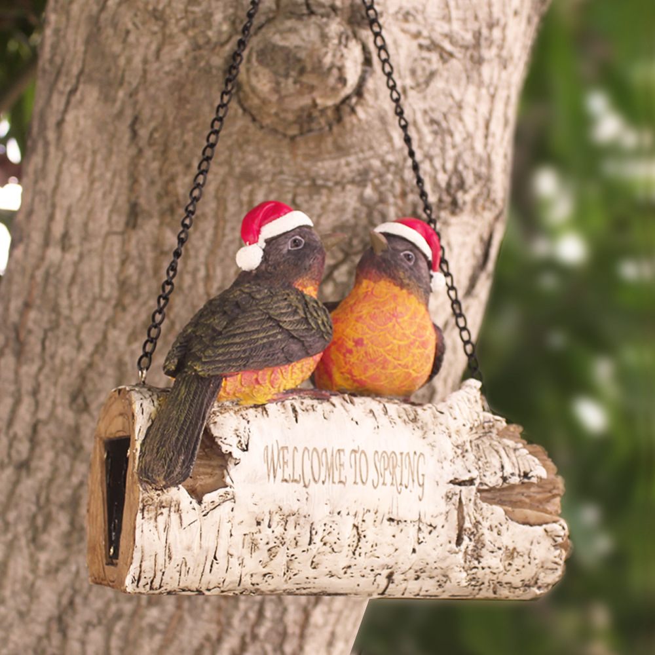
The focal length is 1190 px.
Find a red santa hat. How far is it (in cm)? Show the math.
Pixel: (266, 230)
Opposite edges: (236, 258), (290, 207)
Size in the image = sqrt((290 - 236)^2 + (258 - 207)^2) = 74 px
Actual size ≈ 3.3 cm
Depth = focal length * actual size / size in the image = 1190 * 3.3 / 74 = 53.1 cm
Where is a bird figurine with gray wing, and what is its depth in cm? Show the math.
Pixel: (243, 338)
Opposite edges: (151, 484), (312, 224)
Size in the image = sqrt((312 - 151)^2 + (484 - 224)^2) = 306 px
Actual size ≈ 12.8 cm
Depth = focal length * actual size / size in the image = 1190 * 12.8 / 306 = 49.8 cm
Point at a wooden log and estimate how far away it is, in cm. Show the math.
Pixel: (333, 502)
Opposite edges: (90, 498), (559, 505)
Size in the image = sqrt((559 - 90)^2 + (505 - 498)^2) = 469 px
Actual size ≈ 19.9 cm
Depth = focal length * actual size / size in the image = 1190 * 19.9 / 469 = 50.5 cm
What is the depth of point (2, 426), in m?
0.653
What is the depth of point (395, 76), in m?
0.643
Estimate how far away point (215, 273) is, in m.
0.635
